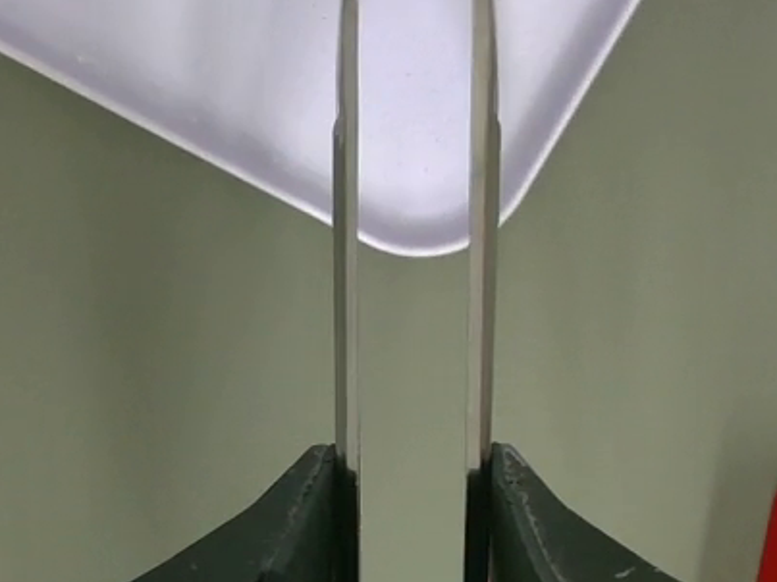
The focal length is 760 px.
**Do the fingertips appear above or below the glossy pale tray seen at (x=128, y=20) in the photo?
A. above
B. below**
B

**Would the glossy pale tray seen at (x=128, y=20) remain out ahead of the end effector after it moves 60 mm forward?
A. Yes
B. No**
A

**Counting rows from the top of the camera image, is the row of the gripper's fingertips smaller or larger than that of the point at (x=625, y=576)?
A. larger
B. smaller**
B

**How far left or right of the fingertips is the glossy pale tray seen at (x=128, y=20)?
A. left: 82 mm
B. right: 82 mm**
A

